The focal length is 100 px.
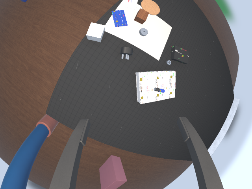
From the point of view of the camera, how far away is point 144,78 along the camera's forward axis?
1.233ft

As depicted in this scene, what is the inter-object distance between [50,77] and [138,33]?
1154 millimetres

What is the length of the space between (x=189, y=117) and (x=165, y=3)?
2.386 ft

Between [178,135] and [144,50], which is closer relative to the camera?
[144,50]

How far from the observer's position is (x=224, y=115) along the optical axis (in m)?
0.857

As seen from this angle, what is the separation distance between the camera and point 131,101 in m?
0.425

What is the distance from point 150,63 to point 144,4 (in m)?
0.308

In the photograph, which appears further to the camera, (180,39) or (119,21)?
(180,39)

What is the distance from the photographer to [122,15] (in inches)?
12.59

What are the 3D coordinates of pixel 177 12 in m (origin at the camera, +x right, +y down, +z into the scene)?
(0.297, -0.475, 0.368)

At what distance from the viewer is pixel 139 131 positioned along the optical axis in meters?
0.478

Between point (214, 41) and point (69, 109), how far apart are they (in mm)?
1098

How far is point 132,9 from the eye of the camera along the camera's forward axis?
12.68 inches

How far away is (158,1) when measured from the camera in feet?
1.085

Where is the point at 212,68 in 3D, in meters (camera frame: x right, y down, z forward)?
(0.677, -0.202, 0.537)

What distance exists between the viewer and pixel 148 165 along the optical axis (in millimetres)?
1792

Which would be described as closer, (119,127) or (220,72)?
(119,127)
